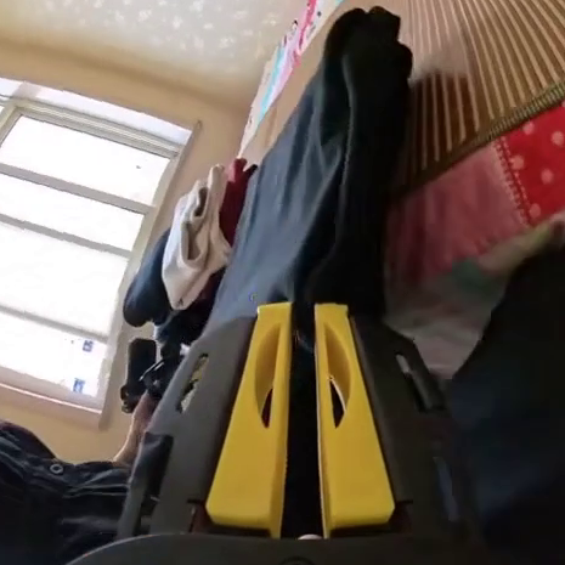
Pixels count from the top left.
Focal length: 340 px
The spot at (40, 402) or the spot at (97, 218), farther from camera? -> spot at (97, 218)
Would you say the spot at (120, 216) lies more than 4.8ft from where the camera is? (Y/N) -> Y
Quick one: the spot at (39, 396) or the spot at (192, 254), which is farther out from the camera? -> spot at (39, 396)
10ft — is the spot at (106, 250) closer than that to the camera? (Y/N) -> Y
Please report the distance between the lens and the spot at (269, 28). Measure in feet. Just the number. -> 5.1
